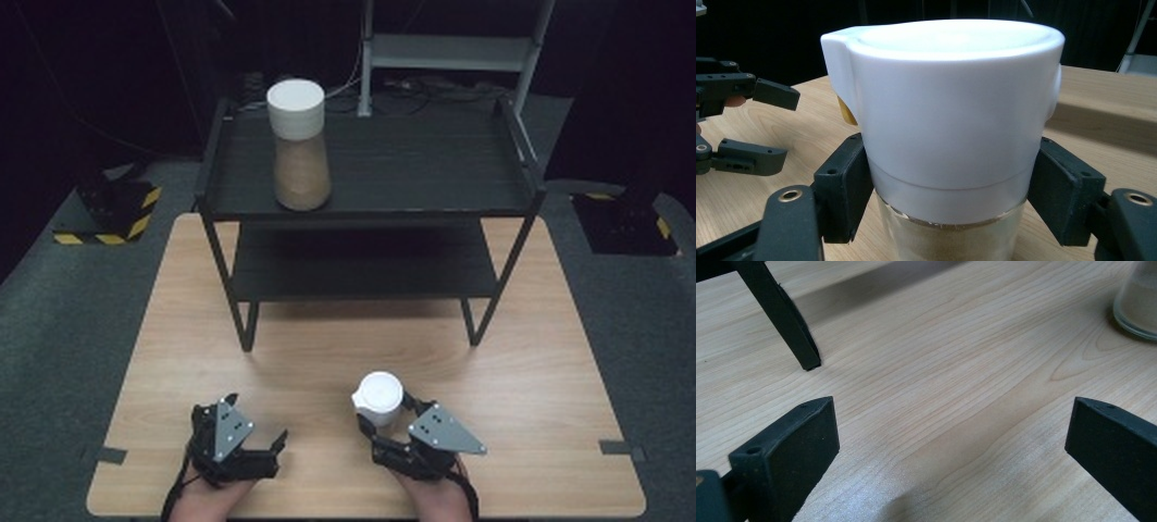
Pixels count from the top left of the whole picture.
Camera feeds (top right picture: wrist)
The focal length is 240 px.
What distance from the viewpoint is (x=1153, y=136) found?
156 mm

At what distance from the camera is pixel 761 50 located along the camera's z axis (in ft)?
2.592

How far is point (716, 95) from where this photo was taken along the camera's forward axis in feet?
0.539

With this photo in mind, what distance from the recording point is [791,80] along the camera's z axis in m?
0.880

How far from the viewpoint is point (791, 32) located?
0.840 meters

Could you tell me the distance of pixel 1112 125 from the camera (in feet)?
0.559

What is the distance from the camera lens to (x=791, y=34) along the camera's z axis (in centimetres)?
84.4

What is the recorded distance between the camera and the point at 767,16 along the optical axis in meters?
0.775

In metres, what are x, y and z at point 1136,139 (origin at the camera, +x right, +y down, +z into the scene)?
(0.138, 0.006, 0.154)

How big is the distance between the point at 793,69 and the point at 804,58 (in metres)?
0.061

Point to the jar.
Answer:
(945,125)

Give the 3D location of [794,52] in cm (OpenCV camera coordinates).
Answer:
(-48.4, -28.5, 86.4)
